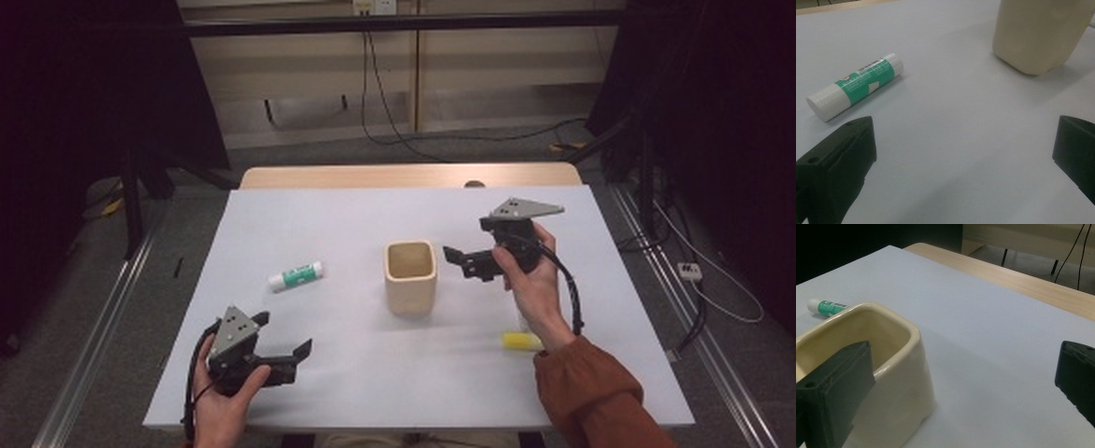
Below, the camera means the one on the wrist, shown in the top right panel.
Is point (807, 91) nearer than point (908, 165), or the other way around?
point (908, 165)

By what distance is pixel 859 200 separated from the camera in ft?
0.453

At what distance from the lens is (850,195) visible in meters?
0.070

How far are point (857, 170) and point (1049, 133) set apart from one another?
6.73 inches

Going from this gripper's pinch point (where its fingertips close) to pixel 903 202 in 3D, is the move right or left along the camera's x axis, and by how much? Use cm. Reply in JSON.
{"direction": "left", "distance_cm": 3.8}

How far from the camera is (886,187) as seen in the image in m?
0.146

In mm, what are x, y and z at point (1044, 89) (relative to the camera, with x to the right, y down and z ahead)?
(112, -26, 231)

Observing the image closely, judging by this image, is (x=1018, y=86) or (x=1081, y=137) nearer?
(x=1081, y=137)

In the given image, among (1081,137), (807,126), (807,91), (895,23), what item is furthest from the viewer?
(895,23)

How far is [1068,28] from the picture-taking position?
20.1cm

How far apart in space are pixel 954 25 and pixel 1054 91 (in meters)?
0.194

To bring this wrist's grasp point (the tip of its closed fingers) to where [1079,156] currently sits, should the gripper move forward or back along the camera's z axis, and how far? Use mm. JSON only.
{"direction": "back", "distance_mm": 36}

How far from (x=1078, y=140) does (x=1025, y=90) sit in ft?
0.520

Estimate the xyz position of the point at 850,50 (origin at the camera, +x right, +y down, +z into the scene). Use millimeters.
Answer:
(-125, -81, 266)

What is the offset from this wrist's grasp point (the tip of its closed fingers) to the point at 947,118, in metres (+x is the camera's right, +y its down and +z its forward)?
(-0.007, -0.001, 0.079)

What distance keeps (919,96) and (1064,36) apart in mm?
162

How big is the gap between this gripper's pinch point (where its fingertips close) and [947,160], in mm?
59

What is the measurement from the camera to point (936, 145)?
0.172 metres

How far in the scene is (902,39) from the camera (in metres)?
0.294

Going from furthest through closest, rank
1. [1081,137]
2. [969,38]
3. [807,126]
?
[969,38]
[807,126]
[1081,137]

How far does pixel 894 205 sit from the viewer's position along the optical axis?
138 millimetres

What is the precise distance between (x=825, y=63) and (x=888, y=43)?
0.282ft

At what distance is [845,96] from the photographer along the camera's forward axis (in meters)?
0.182

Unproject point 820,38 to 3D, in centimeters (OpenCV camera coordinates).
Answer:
(-17.8, -10.4, 28.6)

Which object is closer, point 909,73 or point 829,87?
point 829,87

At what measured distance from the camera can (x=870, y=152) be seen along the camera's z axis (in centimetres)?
8.5

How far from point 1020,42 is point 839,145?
21.5 centimetres
